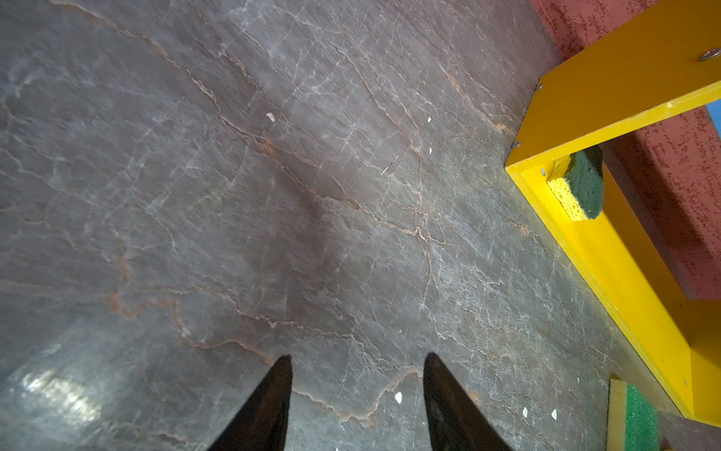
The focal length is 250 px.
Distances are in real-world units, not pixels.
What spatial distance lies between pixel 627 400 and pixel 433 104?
394 mm

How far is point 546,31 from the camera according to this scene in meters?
0.418

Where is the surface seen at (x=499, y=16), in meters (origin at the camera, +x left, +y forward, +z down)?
(-0.192, 0.344, -0.262)

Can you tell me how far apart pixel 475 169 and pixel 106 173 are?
0.275 m

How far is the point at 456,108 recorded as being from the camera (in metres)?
0.258

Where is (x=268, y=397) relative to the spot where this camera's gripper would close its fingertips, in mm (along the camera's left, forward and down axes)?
(25, -22, -5)

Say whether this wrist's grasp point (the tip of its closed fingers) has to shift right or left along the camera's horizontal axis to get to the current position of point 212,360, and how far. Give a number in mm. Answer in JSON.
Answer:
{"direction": "left", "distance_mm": 71}

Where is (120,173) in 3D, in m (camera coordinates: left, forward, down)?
(0.113, 0.120, -0.022)

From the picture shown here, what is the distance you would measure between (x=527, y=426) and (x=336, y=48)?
0.339m

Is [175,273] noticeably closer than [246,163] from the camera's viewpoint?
Yes

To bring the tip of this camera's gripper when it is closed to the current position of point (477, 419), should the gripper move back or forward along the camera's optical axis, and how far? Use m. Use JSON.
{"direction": "back", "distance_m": 0.029}

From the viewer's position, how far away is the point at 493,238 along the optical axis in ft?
0.818

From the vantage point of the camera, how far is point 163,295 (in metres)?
0.120

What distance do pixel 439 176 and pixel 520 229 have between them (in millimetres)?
122

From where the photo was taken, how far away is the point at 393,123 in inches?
8.35

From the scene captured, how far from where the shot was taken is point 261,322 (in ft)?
0.452

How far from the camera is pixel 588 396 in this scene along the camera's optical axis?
282mm

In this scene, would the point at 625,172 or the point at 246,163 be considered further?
the point at 625,172

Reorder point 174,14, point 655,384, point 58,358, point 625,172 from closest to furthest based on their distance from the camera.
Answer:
point 58,358
point 174,14
point 655,384
point 625,172

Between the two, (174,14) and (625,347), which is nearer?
(174,14)

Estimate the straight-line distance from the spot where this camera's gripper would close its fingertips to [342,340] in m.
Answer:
0.066

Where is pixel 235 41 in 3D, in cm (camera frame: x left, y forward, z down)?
(7.7, 15.9, -10.7)

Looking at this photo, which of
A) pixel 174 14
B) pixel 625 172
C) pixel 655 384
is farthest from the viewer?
pixel 625 172

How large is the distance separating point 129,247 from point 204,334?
5.1 centimetres

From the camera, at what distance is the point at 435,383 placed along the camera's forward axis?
8.1 centimetres

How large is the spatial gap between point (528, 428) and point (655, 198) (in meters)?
0.555

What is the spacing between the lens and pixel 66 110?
4.52 inches
